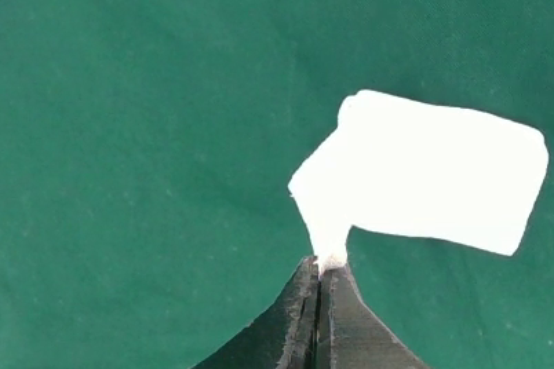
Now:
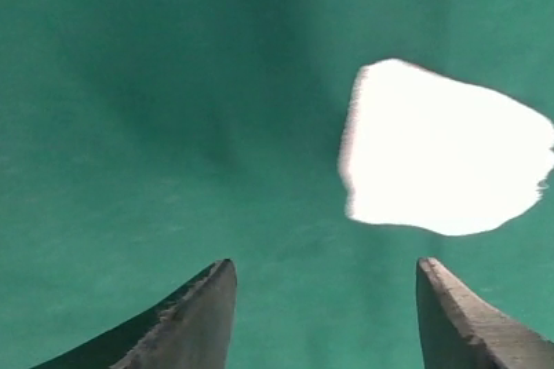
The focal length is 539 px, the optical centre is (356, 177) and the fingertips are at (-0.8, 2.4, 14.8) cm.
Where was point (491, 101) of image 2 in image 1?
[480, 123]
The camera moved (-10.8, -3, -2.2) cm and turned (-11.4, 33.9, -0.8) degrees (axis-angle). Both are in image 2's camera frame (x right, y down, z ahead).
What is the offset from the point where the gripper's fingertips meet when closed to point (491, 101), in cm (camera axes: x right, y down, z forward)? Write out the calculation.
In image 1: (480, 123)
Lens distortion: small
Corrected for the turn = (480, 123) rotated by (11.4, -33.9, 0.8) degrees = (148, 2)
Parallax in x = 148 - 491 = -343 px
Pixels from centre = 148 - 356 = -208 px
Depth = (focal length * move right - pixels from centre * move ahead) / parallax = (539 * (-10.8) - (-208) * (-2.2)) / (-343) = (-5821.2 - 457.6) / (-343) = -6278.8 / (-343) = 18.3 cm
Right of the camera = (x - centre x) * depth / focal length = (491 - 356) * 18.3 / 539 = 4.6 cm
Down from the camera = (y - centre y) * depth / focal length = (101 - 177) * 18.3 / 539 = -2.6 cm
From the fingertips = (right, down, depth) - fingertips = (4.6, -2.6, 18.3) - (-0.8, 2.4, 14.8) = (5.4, -5.0, 3.5) cm
If I closed now, would that point be between the fingertips? no
